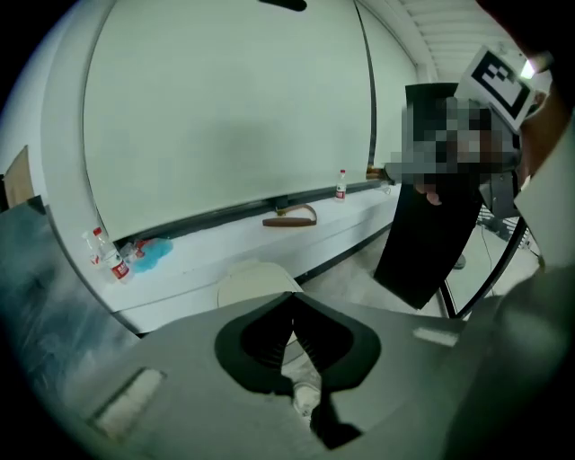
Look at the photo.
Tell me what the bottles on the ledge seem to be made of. They seem to be made of clear plastic.
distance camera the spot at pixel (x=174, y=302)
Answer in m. 0.405
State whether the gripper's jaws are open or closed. Closed or nearly closed
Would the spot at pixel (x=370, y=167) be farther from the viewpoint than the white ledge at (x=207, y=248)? Yes
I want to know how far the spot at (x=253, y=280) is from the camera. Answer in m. 0.347
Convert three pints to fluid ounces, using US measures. Three US pints are 48 US fluid ounces.
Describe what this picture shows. A fisheye view from above a grey surface shows a black gripper in front of a white ledge holding bottles, a brown curved object and a crumpled blue item, with a large pale board behind and part of a person on the right.
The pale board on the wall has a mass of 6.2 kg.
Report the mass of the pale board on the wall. The pale board has a mass of 6.2 kg.
